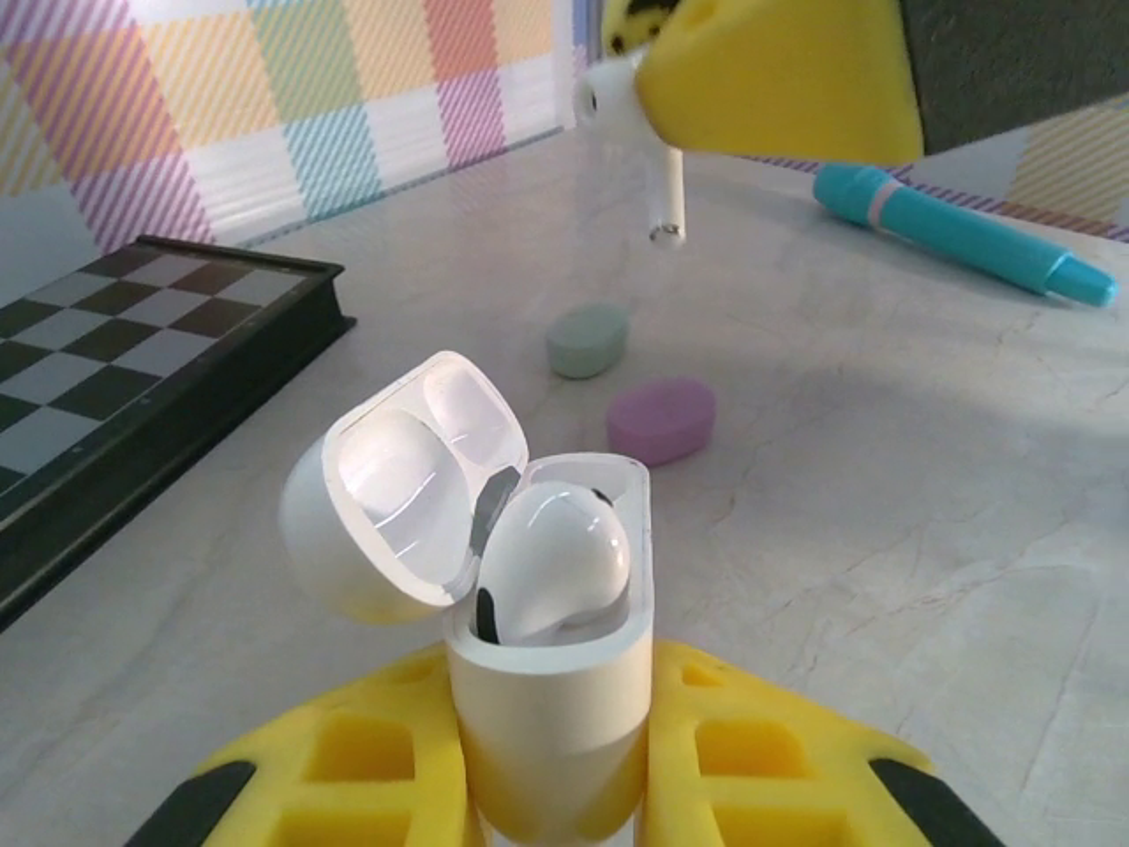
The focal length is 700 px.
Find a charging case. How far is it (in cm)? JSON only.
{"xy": [394, 502], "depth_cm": 7.2}
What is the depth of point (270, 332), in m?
0.41
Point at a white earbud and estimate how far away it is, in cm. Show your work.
Position in the image: (554, 569)
Edge pixels: (553, 482), (553, 629)
Span in the image = 629 - 482 = 147 px
Physical span ≈ 1.4 cm
Distance from the camera = focal length · physical span / span in the image = 700 · 1.4 / 147 = 6.7 cm
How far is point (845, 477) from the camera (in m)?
0.34
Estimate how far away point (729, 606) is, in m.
0.29
